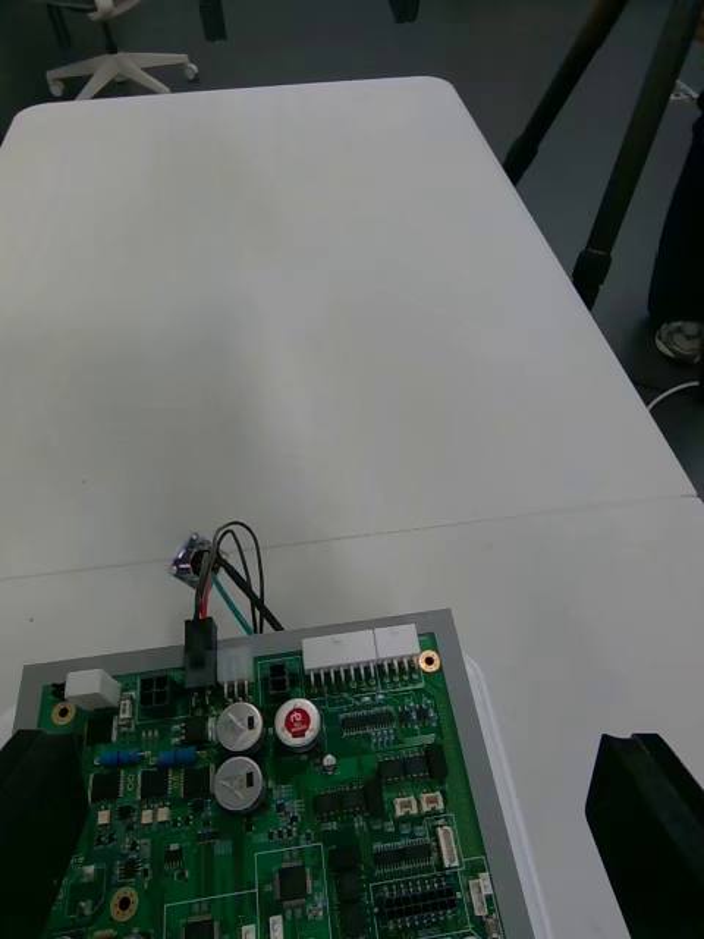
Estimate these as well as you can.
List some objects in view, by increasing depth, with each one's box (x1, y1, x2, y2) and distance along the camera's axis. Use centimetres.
green circuit board: [38, 635, 503, 939], 21.6 cm
black cable connector: [183, 616, 217, 688], 24.1 cm
black tripod: [503, 0, 704, 310], 89.4 cm
white office chair: [47, 0, 198, 100], 272.5 cm

